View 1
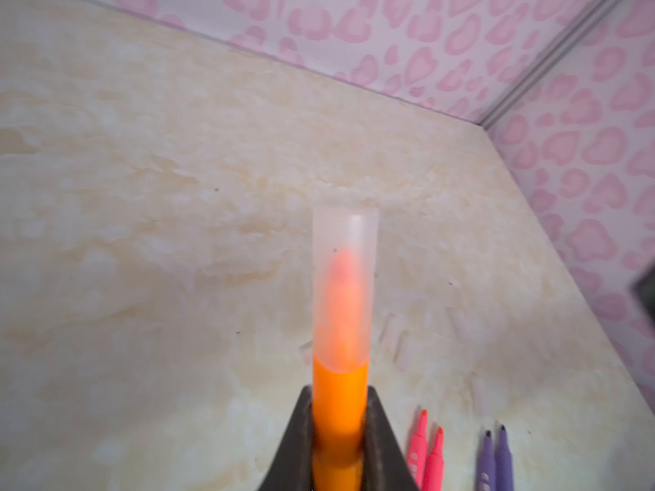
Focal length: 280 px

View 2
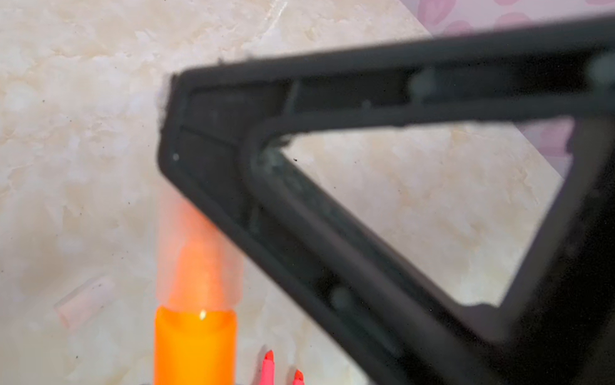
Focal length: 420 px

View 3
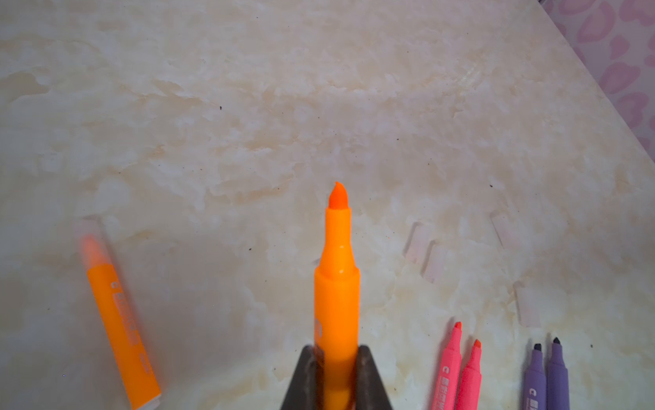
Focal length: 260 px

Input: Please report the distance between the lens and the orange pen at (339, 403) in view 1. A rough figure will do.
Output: approximately 3 in
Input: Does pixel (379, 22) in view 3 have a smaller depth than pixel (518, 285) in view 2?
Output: no
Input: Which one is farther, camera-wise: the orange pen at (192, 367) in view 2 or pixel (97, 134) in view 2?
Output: pixel (97, 134) in view 2
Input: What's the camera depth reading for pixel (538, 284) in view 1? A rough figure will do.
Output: approximately 19 in
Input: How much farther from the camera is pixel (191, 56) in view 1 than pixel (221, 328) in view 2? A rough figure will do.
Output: 12 in
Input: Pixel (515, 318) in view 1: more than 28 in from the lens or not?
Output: no
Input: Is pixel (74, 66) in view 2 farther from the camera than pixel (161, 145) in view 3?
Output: yes
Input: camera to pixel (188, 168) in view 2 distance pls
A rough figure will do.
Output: approximately 2 in
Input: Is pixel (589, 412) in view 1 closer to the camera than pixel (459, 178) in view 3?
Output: no
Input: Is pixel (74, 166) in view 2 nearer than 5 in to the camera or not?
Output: no
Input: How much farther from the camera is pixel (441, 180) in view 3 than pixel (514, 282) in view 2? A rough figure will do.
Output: 9 in
